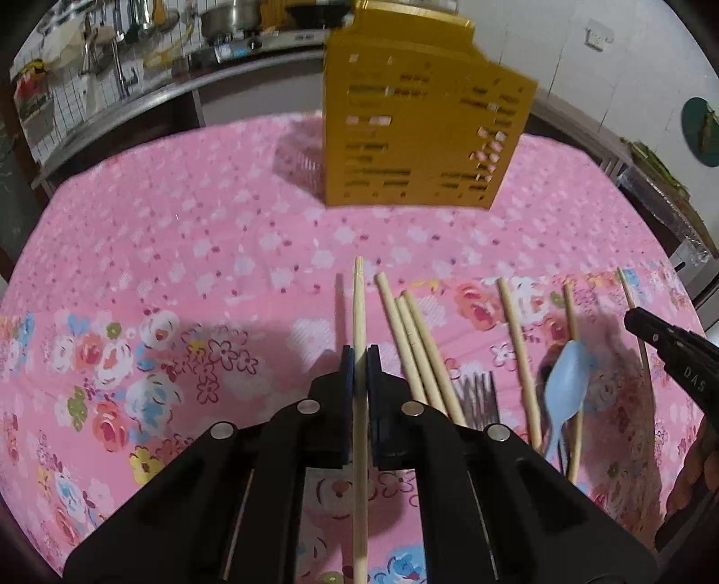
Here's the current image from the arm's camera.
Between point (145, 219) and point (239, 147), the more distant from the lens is point (239, 147).
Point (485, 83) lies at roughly 13.4 cm from the camera.
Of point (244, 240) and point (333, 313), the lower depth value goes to point (333, 313).
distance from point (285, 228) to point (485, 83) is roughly 17.6 cm
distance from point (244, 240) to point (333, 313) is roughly 8.7 cm
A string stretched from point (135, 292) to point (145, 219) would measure 8.5 cm.
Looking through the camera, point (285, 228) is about 19.3 cm away.
